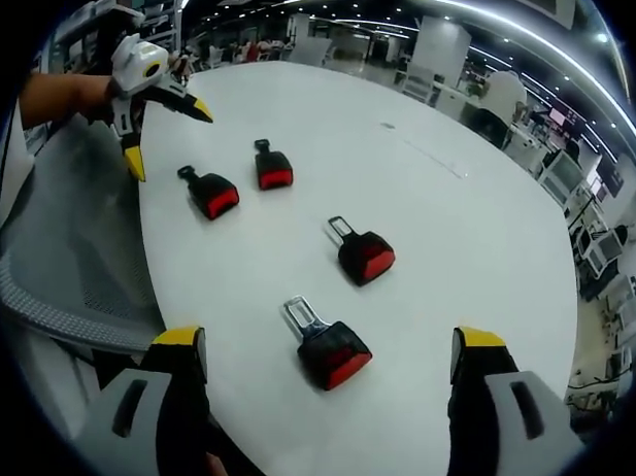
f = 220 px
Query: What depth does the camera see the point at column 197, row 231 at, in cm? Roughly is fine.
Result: That's 25 cm.
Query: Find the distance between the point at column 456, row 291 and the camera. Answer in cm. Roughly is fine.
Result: It's 25 cm away.
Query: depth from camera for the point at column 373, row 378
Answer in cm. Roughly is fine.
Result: That's 17 cm.
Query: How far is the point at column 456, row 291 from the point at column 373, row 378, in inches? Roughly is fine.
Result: I get 6 in.
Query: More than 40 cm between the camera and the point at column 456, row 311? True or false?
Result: false
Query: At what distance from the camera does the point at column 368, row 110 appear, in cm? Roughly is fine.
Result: The depth is 65 cm.
